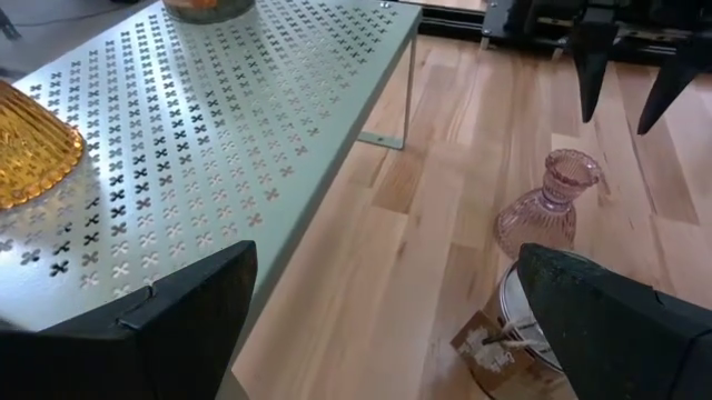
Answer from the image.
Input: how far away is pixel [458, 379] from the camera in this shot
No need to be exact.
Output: 25 cm
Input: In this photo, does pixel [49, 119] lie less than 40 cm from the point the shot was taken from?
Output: yes
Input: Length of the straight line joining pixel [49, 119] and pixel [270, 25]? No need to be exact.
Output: 17 cm
